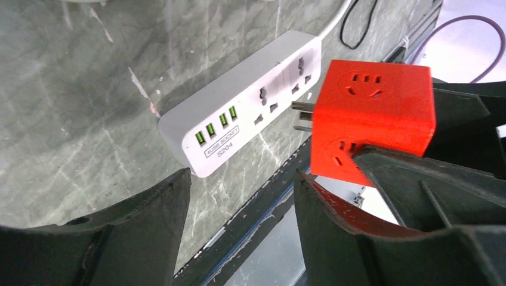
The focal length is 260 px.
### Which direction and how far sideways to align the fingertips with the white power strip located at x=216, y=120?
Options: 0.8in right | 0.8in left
0.8in left

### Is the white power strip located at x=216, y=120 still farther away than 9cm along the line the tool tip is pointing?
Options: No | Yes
No

